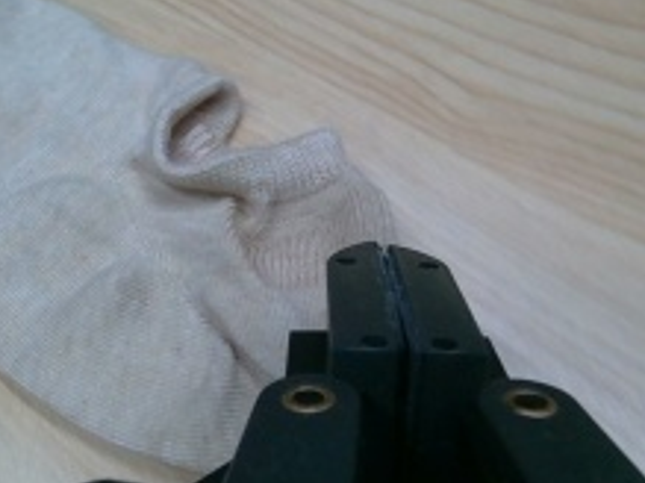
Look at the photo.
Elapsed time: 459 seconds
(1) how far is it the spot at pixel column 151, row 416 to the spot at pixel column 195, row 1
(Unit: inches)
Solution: 5.1 inches.
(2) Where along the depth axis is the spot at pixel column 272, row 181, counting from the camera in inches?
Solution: 4.9 inches.
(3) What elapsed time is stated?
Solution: 459 seconds
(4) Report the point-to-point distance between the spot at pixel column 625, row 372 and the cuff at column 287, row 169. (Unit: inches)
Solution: 2.9 inches.
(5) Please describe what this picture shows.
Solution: The picture shows a closed black gripper in front of a beige knitted sock lying on a pale surface with a wood grain.
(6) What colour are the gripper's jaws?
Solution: The gripper's jaws are black.
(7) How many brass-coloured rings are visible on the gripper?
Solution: Two brass-coloured rings are visible on the gripper.
